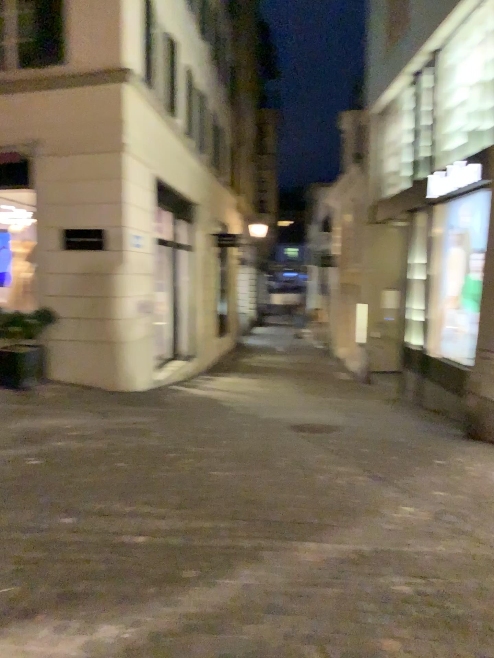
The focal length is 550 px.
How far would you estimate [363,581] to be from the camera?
2.77m

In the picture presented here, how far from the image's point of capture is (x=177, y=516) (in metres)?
3.61

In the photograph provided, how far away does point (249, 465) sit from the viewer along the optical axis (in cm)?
496

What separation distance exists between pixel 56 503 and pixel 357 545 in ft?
6.66

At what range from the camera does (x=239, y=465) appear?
4.95 metres

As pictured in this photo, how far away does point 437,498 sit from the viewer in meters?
4.18

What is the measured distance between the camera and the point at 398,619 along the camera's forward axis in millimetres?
2428

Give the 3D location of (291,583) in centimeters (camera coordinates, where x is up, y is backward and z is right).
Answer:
(-130, -271, 22)

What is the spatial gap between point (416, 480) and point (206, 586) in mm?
2546

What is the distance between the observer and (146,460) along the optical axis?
495cm

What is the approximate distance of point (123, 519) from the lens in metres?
3.52

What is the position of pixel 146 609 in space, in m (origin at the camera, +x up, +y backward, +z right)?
(-1.27, -2.43, -0.44)

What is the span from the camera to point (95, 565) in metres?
2.85

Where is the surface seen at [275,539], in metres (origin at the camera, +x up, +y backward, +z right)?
(-1.30, -3.26, 0.17)
